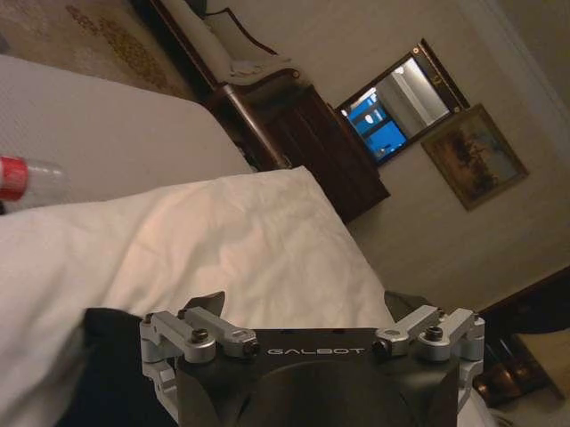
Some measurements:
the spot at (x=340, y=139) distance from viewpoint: 2.9 m
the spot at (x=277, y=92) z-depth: 3.0 m
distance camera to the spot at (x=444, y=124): 3.2 m
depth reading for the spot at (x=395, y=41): 3.1 m
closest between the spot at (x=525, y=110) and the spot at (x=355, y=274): the spot at (x=355, y=274)
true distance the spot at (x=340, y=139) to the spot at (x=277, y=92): 0.7 m
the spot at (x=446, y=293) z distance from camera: 3.5 m
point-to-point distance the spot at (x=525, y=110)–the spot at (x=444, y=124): 0.7 m
